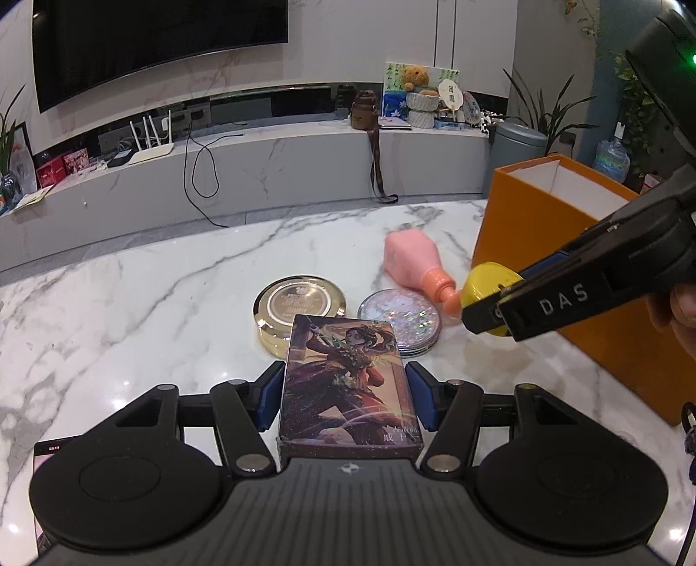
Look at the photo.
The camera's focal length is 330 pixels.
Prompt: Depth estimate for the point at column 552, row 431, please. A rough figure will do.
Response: 6 cm

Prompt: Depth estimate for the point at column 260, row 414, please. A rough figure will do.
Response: 10 cm

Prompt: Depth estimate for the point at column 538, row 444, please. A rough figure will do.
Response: 6 cm

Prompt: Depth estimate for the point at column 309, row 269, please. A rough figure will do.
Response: 34 cm

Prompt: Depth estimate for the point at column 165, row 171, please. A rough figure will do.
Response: 109 cm

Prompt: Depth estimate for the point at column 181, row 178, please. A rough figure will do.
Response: 113 cm

